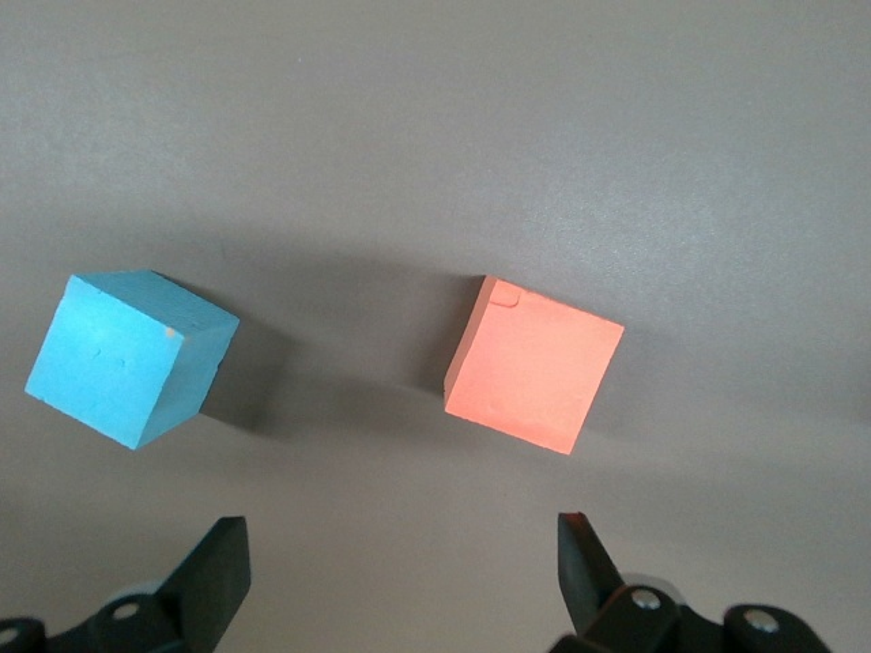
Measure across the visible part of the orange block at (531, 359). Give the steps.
True size ≈ 6.1 cm
Endpoints: (504, 433), (554, 301)
Size in the image = √((554 - 504)² + (433 - 301)²) = 141 px
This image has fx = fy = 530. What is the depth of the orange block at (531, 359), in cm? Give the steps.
Depth = focal length · true size / size in the image = 530 · 6.1 / 141 = 22.9 cm
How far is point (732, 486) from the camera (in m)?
0.289
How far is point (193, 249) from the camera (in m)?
0.286
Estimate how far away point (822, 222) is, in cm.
26.7
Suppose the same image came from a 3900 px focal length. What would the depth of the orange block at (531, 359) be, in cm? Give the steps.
Depth = focal length · true size / size in the image = 3900 · 6.1 / 141 = 168.7 cm
